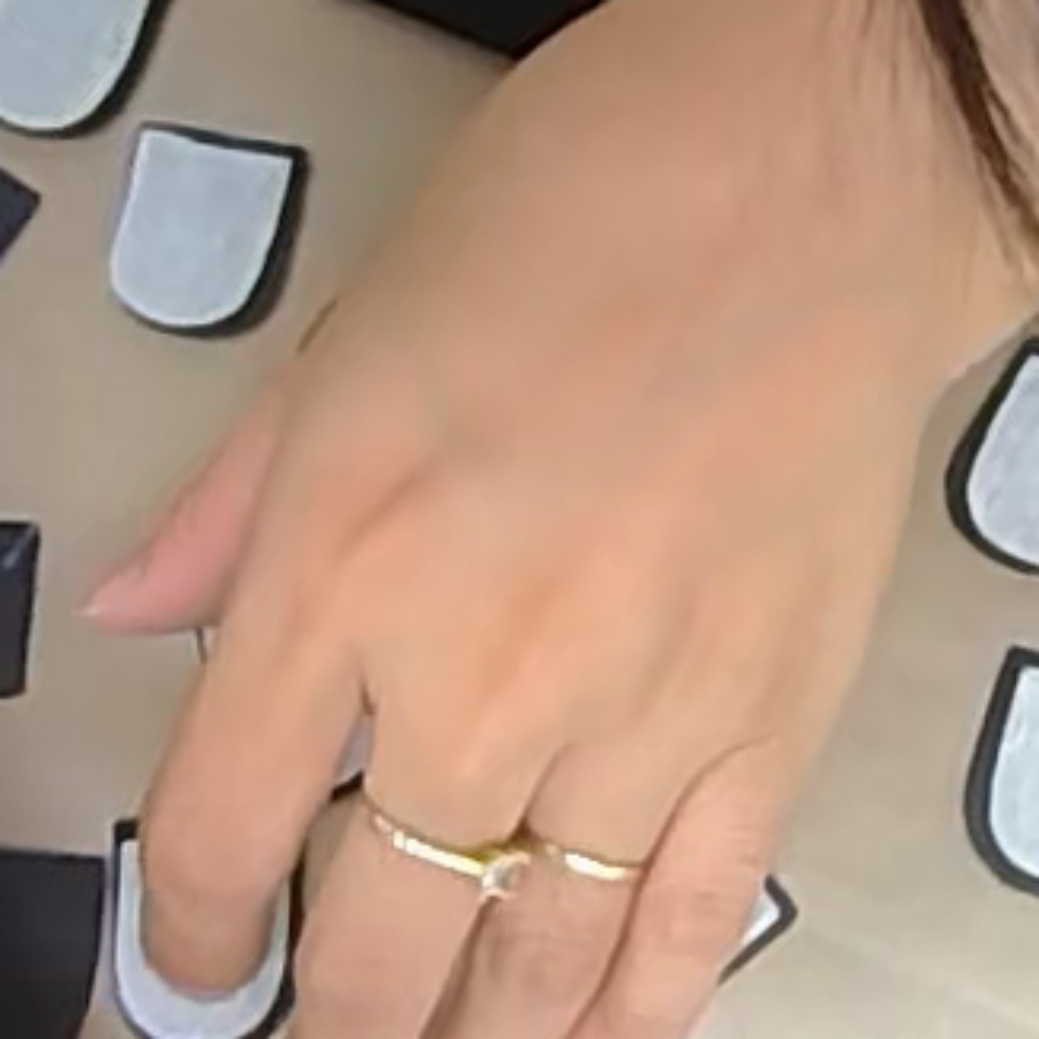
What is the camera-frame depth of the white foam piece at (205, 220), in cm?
29.1
